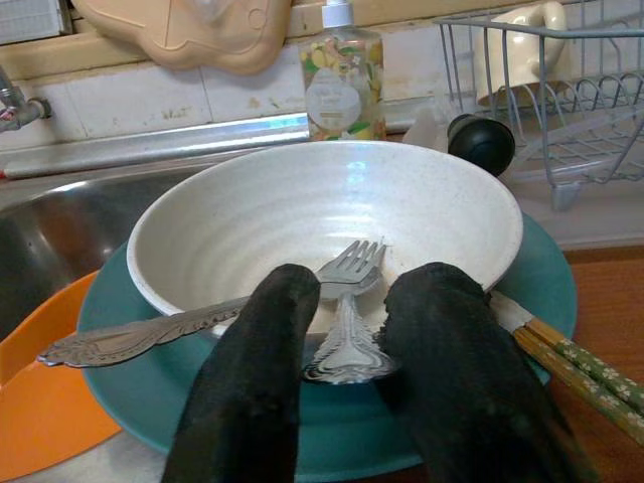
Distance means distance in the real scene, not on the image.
how far the spot at (172, 162) from the spot at (265, 361)

47.4 centimeters

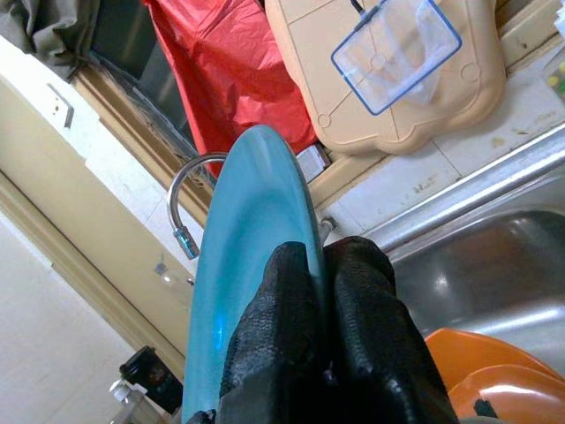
how far the orange dish @ (481, 372) from the spot at (288, 85)

47.9 centimeters

